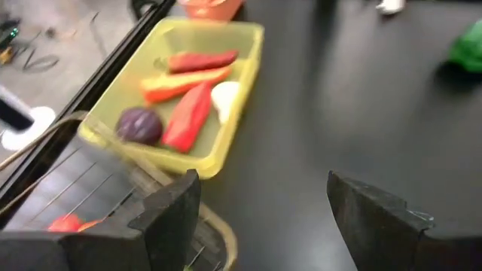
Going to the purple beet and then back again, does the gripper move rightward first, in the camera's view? no
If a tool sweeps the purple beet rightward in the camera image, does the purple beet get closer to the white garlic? yes
